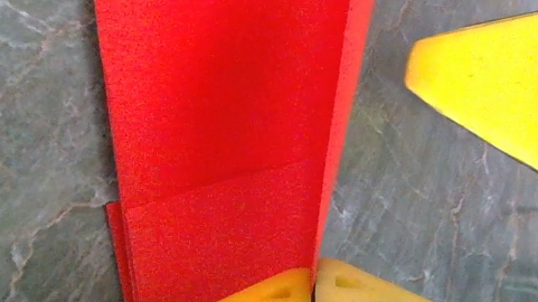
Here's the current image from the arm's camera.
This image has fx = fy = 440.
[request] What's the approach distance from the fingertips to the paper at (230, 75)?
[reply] 2.8cm
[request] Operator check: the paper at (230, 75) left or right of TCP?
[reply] Left
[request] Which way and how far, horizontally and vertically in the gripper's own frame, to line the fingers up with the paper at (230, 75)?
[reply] Left 2.1cm / up 3.7cm
